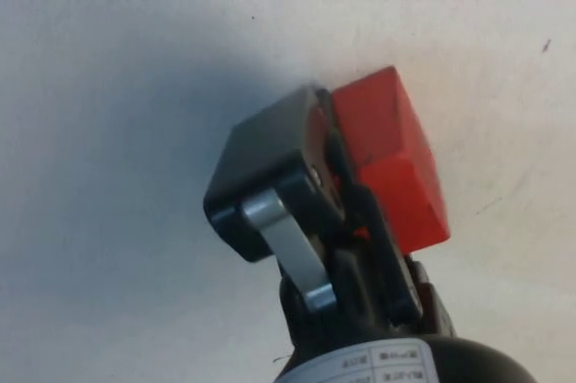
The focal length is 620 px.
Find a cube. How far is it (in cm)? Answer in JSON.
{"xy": [389, 154], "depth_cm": 20.3}
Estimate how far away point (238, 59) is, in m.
0.23
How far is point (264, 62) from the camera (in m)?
0.23
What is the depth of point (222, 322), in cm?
37.3
